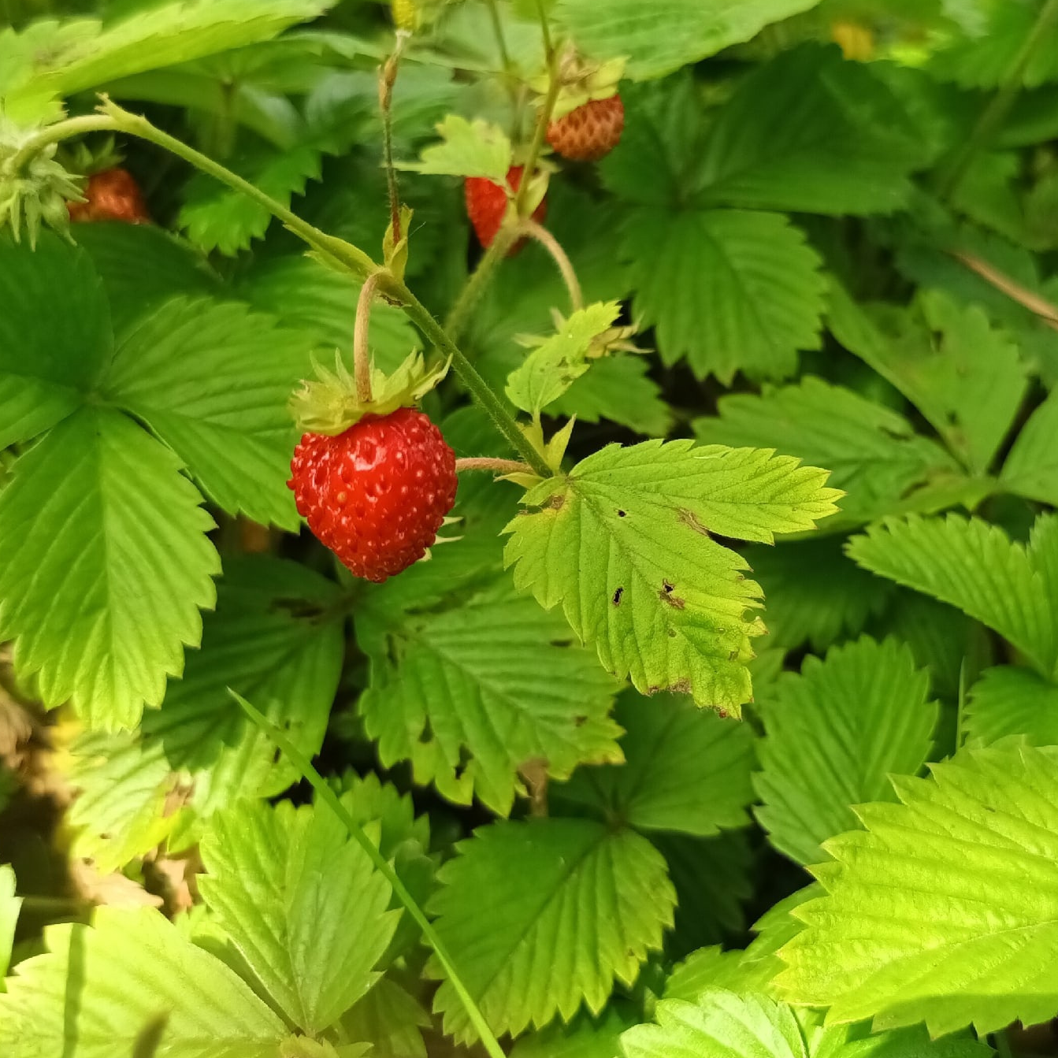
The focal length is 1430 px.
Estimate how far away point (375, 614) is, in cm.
17.1
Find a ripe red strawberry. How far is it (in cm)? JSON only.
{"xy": [376, 491], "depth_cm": 12.9}
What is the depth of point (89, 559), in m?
0.15
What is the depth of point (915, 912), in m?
0.13
